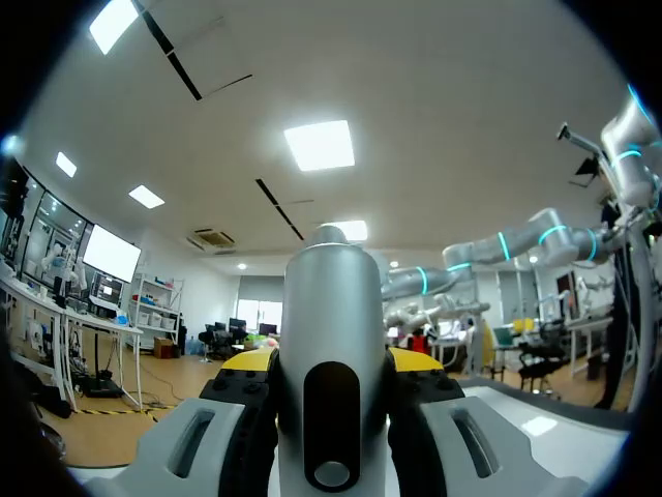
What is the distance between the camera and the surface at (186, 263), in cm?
442.1 centimetres
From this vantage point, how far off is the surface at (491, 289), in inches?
175.9 inches
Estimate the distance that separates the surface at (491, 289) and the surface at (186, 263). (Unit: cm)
756.6 centimetres
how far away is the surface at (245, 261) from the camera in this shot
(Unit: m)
4.882 metres
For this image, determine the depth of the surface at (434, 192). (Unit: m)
2.551 metres
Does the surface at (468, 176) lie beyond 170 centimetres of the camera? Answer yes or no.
yes
